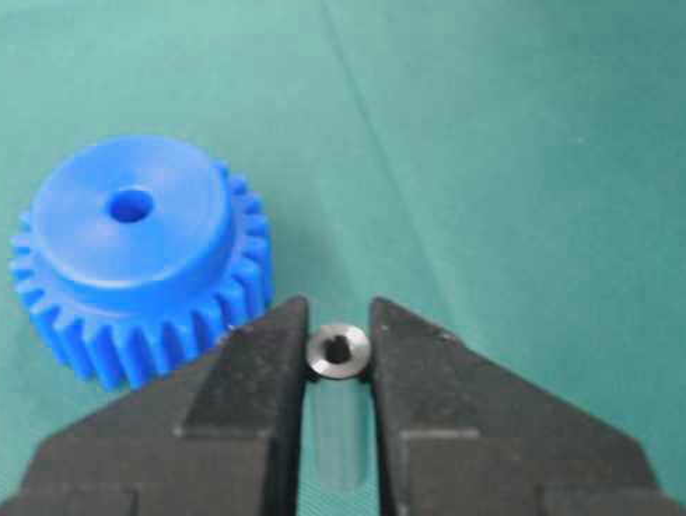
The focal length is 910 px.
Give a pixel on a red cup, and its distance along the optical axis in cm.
I'd need a view that shows the red cup, and this one doesn't.
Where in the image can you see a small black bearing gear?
I don't see the small black bearing gear anywhere in the frame.
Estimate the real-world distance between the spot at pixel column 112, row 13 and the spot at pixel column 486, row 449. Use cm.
The real-world distance between the spot at pixel column 112, row 13 and the spot at pixel column 486, row 449 is approximately 34.3 cm.
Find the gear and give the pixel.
column 140, row 260
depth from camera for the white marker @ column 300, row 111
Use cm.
I don't see any white marker in this image.
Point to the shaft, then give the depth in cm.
column 339, row 351, 14.4 cm
